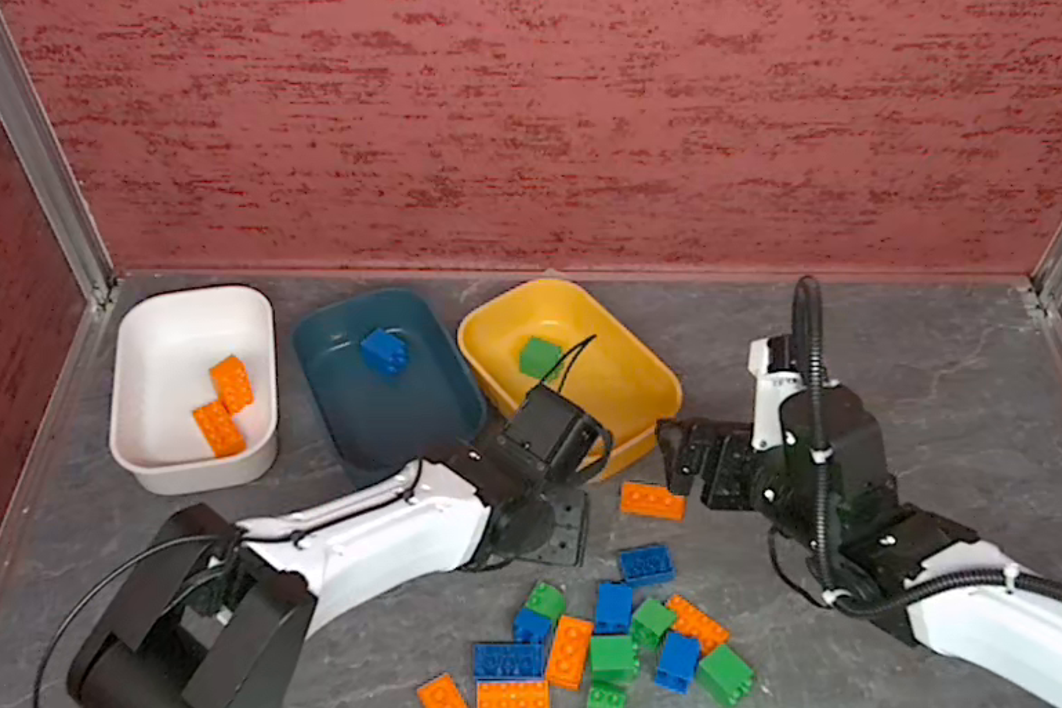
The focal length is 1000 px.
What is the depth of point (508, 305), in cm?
113.3
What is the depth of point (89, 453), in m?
1.077
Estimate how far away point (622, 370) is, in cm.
112.0
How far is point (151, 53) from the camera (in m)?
1.032
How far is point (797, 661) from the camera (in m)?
0.932
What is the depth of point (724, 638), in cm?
93.4
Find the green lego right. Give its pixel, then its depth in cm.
(724, 670), 89.9 cm
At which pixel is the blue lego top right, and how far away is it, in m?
(640, 565), 0.975 m
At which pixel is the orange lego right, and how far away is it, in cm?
(711, 635), 93.5 cm
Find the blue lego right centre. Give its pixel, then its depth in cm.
(674, 671), 89.6 cm
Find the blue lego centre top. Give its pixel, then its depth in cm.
(612, 605), 94.8 cm
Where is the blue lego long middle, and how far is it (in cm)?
(492, 661), 91.8 cm
